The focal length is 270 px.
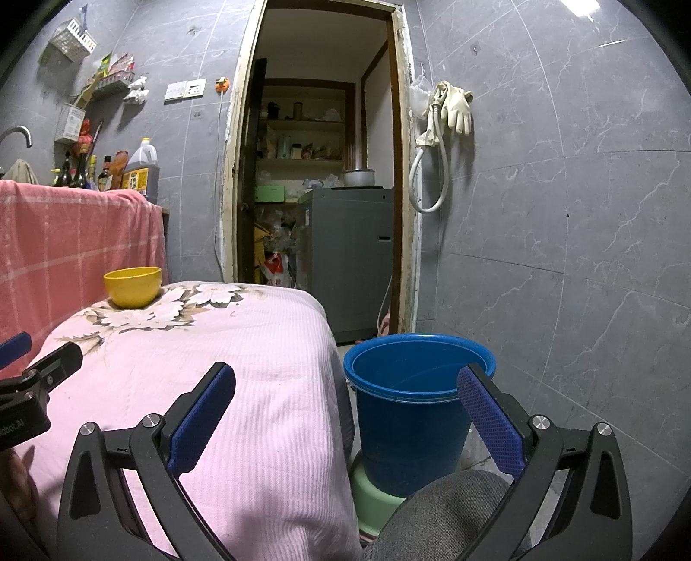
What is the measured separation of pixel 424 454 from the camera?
1.143 ft

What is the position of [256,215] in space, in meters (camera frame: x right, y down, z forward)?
(-0.653, -0.549, 1.899)

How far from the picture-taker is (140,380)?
7.15 inches

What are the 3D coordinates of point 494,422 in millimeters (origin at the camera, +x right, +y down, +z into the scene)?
(53, 47, 73)

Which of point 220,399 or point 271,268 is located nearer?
point 220,399

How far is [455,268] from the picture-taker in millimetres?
937

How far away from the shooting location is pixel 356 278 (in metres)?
1.382

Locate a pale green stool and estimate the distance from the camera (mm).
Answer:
[374,503], 393 mm

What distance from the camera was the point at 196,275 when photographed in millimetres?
846

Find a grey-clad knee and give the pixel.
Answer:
[445, 518]

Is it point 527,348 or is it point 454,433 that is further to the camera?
point 527,348

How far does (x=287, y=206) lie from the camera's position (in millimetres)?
1978

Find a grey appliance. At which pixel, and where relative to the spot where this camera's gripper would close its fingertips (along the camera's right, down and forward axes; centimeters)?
[352, 259], offset (5.0, -18.1, 122.9)

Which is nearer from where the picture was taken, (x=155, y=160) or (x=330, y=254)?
(x=155, y=160)

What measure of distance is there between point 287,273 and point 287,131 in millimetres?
1238

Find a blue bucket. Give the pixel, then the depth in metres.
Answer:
(417, 408), 0.319 metres

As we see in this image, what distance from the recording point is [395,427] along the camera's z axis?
0.346 metres

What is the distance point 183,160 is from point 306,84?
68.60 inches

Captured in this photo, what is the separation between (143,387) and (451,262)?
100.8 centimetres

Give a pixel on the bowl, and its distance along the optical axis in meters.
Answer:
[132, 286], 0.378 meters

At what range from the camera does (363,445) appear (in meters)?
0.423

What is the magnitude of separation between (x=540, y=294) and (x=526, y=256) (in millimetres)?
114
